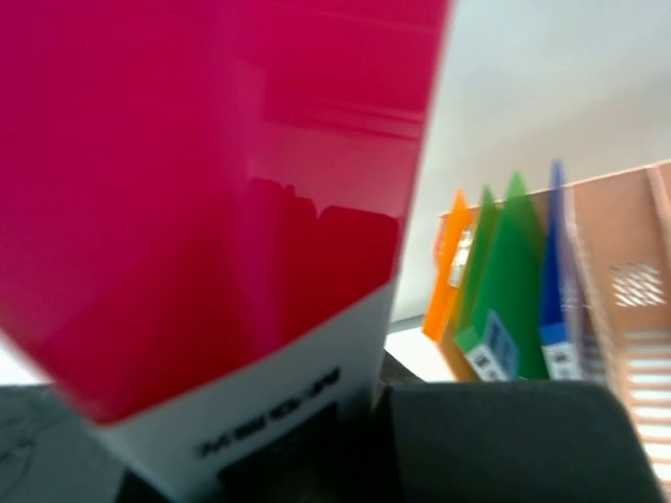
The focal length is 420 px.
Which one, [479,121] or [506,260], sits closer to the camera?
[506,260]

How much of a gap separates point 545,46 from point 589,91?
0.293 feet

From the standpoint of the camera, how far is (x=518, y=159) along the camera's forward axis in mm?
631

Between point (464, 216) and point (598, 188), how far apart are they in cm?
14.4

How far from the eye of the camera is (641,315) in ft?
1.808

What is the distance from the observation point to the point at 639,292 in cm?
52.2

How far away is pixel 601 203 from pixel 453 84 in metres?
0.258

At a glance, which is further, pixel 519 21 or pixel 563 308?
pixel 519 21

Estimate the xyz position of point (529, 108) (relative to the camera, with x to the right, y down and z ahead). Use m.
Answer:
(0.273, -0.207, 0.584)

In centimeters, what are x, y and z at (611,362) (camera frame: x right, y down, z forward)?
(36.0, 14.1, 53.7)

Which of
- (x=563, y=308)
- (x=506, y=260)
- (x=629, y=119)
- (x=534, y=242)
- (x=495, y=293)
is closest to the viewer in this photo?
(x=563, y=308)

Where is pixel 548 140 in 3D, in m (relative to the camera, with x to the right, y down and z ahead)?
(0.311, -0.167, 0.605)

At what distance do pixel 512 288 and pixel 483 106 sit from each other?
0.296 meters

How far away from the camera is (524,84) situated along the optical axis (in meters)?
0.565

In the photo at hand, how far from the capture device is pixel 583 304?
1.534ft

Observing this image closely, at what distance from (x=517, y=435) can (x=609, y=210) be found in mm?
523

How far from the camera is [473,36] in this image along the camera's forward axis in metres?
0.542

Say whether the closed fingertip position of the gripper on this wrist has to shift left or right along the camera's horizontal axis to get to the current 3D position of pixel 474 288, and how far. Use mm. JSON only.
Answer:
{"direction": "right", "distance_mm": 138}

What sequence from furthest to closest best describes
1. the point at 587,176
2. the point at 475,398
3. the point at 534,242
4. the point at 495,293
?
the point at 587,176, the point at 534,242, the point at 495,293, the point at 475,398

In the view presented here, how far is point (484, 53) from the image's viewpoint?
552 mm

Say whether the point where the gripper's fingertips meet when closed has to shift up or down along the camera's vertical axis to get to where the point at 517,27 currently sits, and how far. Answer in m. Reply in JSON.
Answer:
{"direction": "up", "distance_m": 0.311}

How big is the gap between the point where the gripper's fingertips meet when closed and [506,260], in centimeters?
35.2

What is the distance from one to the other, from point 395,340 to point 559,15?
1.950 ft

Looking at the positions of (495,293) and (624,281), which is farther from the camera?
(624,281)

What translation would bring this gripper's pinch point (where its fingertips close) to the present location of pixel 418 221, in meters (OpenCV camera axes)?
(0.149, -0.077, 0.586)

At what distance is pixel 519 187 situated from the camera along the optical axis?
0.509 meters

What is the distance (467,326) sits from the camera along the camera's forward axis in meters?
0.367
